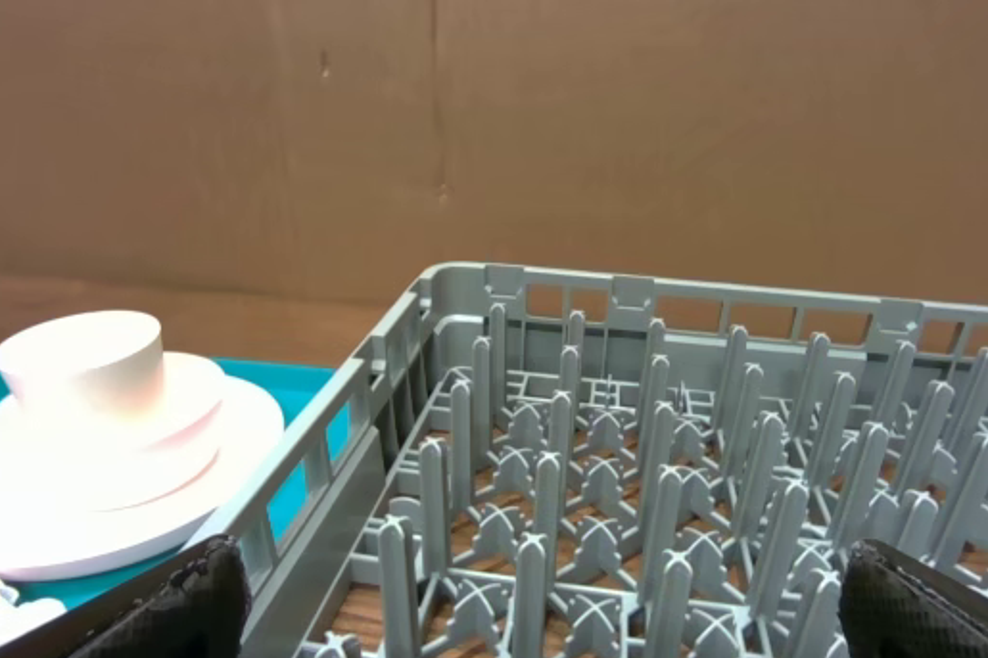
What lateral correction lines the TCP up with the dish rack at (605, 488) in mm? 36 millimetres to the right
Straight-line distance, gripper fingertips to the teal tray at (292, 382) in mm? about 431 millimetres
What forward distance along the approach axis separates the fingertips from the dish rack in mm? about 224 millimetres
